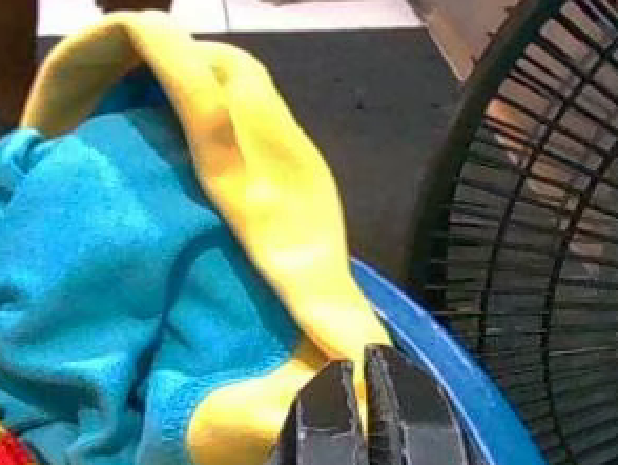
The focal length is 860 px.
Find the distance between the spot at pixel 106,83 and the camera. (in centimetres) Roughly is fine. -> Looks like 23 centimetres.
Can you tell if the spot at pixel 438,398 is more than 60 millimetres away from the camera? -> yes
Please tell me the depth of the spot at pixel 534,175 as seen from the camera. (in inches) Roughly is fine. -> Close to 12 inches.
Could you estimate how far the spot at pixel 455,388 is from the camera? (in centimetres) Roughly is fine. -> About 18 centimetres from the camera.
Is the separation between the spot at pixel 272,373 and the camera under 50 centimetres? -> yes
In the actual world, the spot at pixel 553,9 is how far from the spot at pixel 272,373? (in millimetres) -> Roughly 152 millimetres in a straight line.
